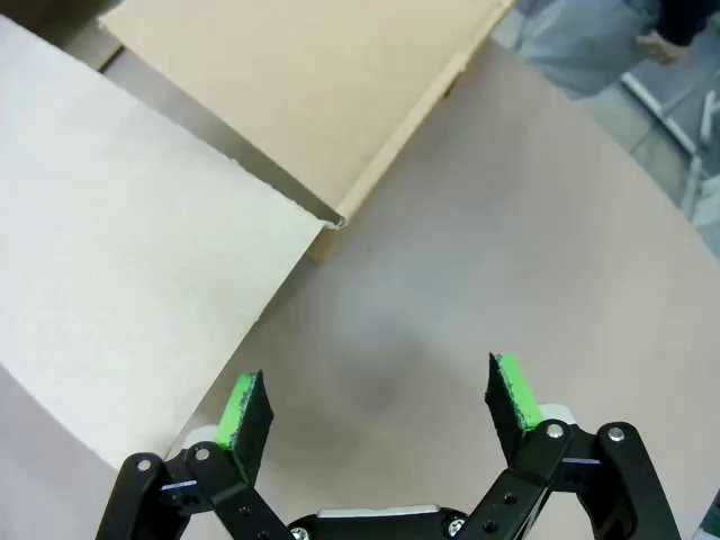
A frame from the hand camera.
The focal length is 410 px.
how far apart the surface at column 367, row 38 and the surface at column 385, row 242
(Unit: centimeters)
About 13.2 cm.

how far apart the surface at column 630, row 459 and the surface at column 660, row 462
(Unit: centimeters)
About 29.2 cm.

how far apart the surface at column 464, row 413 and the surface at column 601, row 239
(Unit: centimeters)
About 16.8 cm.

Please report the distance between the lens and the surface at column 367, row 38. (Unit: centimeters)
It's about 15.1 cm away.

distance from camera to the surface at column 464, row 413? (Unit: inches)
It's roughly 9.9 in from the lens.

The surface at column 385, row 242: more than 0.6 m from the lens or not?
no

